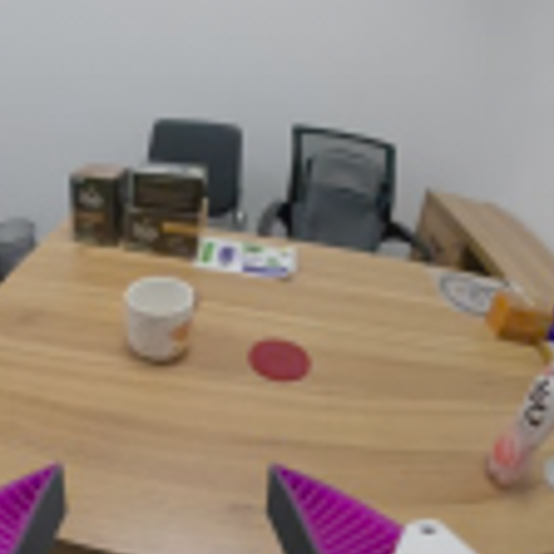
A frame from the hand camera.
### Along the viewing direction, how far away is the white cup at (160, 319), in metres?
~0.515 metres.

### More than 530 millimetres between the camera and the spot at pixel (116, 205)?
Yes.

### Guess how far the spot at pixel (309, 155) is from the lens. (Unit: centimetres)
~161.0 centimetres.

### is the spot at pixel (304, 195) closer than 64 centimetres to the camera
No.

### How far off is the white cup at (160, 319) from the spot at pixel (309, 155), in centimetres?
~123.9 centimetres.

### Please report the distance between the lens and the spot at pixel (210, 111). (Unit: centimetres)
~184.6 centimetres.

